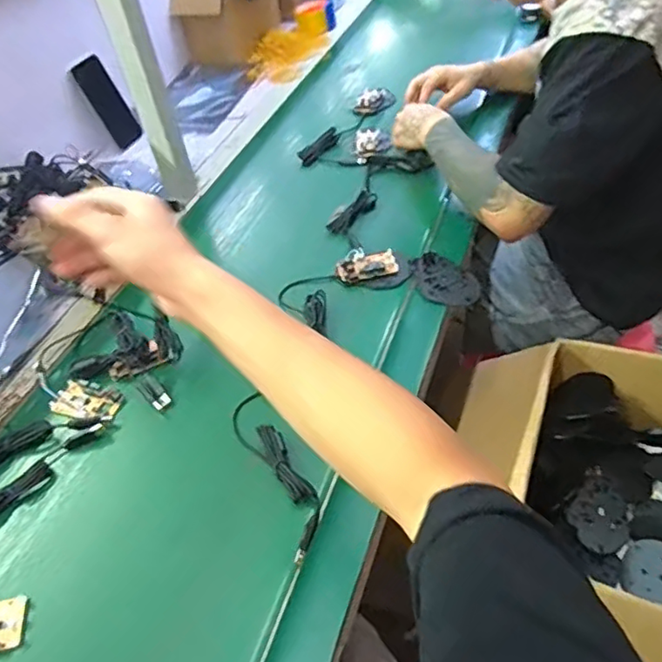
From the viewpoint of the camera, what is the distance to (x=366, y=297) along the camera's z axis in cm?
78.8

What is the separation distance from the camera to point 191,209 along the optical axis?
3.290 feet

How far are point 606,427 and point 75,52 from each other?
1132 millimetres

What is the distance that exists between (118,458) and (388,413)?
1.282 ft

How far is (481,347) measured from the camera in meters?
1.066

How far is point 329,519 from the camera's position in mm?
558

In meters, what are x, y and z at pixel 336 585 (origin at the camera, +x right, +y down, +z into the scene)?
(0.006, 0.228, 0.513)

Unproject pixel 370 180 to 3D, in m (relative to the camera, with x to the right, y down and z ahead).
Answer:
(0.068, -0.253, 0.994)

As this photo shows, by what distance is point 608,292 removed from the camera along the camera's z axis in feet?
3.086

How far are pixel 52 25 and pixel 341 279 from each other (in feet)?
2.349

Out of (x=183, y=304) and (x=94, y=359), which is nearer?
(x=183, y=304)

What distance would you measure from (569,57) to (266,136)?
0.626 metres

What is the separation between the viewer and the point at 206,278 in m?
0.430

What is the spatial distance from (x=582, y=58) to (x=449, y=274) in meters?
0.298

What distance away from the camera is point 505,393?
31.58 inches

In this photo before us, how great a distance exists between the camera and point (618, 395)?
2.777ft

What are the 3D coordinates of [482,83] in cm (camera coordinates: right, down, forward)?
(28.9, -47.0, 111.7)

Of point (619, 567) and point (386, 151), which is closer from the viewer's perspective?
point (619, 567)

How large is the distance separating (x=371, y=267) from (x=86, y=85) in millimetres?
736

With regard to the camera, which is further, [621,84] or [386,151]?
[386,151]

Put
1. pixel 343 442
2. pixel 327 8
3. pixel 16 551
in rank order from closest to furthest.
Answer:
pixel 343 442 < pixel 16 551 < pixel 327 8

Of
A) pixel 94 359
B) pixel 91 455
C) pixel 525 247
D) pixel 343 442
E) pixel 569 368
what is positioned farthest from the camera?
pixel 525 247

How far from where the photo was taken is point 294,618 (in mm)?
504
